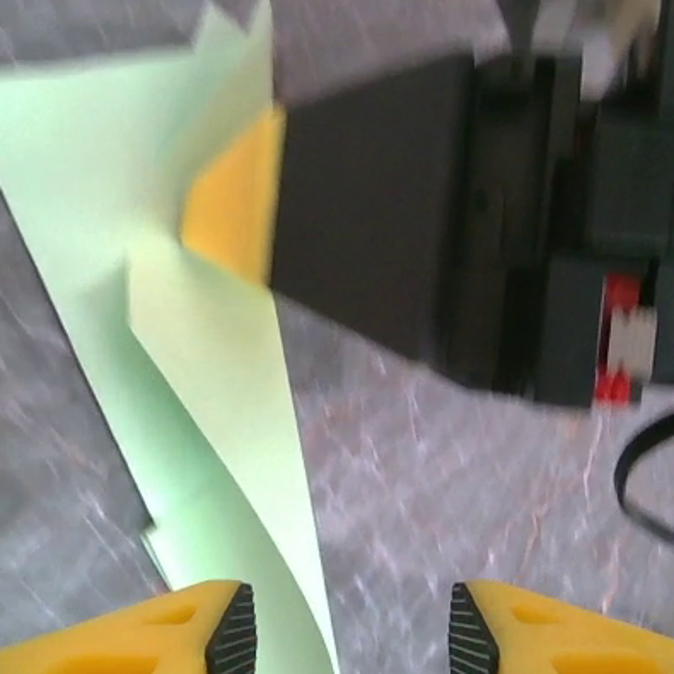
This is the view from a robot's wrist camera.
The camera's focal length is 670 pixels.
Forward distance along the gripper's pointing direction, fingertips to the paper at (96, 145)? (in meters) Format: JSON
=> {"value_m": 0.078}
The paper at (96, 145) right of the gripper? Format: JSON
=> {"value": false}
